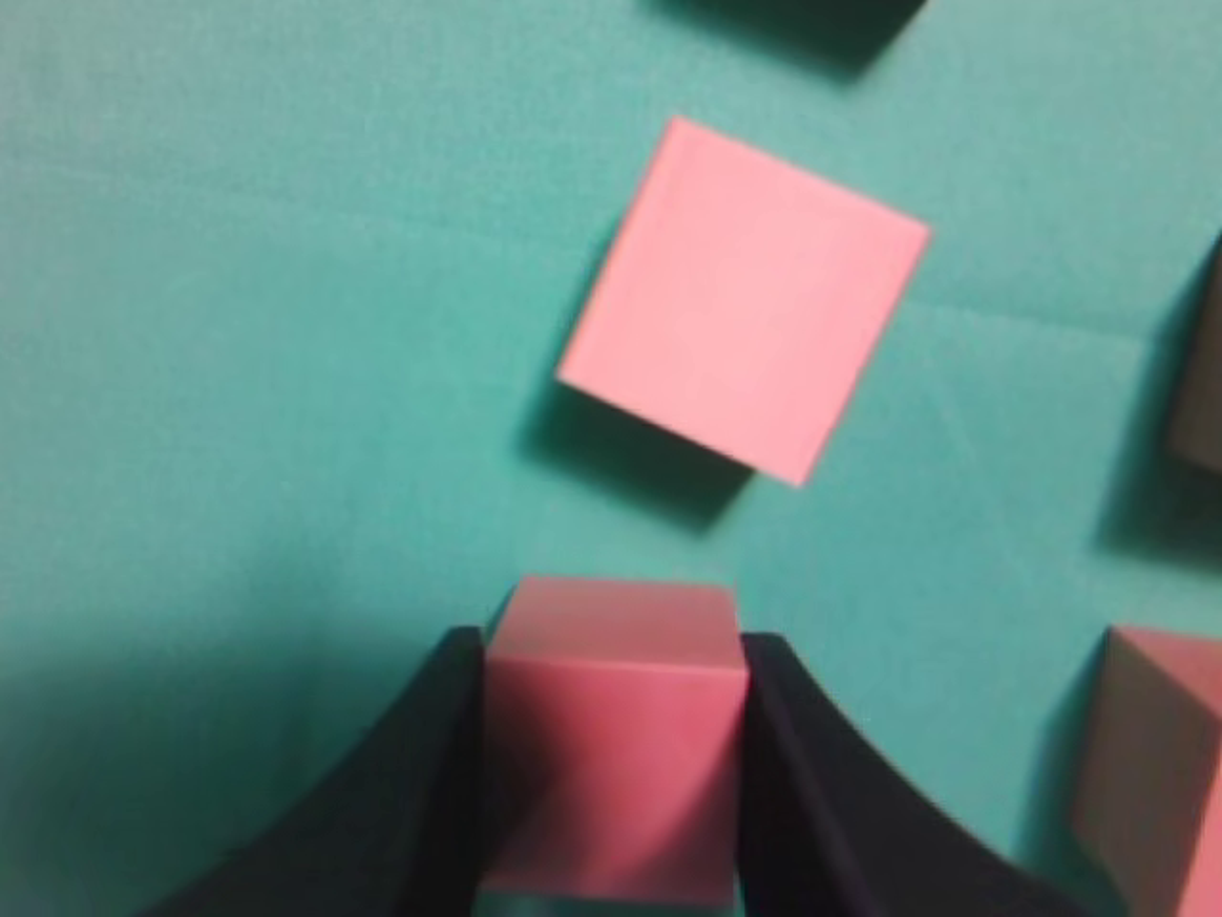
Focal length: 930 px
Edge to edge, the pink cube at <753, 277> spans 3 cm.
